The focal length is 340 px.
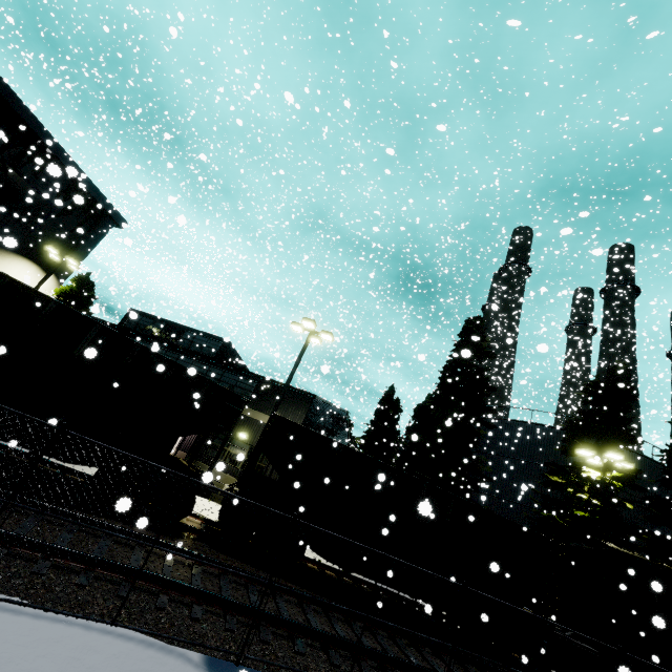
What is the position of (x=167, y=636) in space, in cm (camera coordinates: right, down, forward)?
(-250, 446, 498)

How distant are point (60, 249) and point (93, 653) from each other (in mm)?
29185

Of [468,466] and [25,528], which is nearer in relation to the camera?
[25,528]

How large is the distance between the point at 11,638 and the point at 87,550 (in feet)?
9.88

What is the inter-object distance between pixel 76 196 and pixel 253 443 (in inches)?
678

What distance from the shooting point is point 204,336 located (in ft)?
93.1

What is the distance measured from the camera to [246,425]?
21.0 meters

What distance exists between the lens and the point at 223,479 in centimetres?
1967

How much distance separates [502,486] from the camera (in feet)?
83.3

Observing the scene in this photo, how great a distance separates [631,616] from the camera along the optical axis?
11.9 metres

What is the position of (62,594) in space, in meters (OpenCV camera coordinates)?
(-4.08, 3.86, 5.01)

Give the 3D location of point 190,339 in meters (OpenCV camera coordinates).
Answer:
(-12.34, 0.31, 28.50)

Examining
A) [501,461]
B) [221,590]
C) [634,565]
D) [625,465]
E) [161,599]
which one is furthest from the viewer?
[501,461]

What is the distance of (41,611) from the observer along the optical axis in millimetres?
4555

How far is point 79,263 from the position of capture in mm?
23672

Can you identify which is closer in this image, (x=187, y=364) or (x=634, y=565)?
(x=634, y=565)

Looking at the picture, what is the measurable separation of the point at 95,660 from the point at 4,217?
1096 inches

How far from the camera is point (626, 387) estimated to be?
801 inches

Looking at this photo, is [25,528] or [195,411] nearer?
[25,528]

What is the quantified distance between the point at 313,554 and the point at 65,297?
75.0 feet

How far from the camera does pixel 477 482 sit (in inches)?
904

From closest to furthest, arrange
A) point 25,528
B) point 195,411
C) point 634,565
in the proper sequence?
point 25,528 < point 195,411 < point 634,565

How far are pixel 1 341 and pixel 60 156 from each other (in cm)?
2132
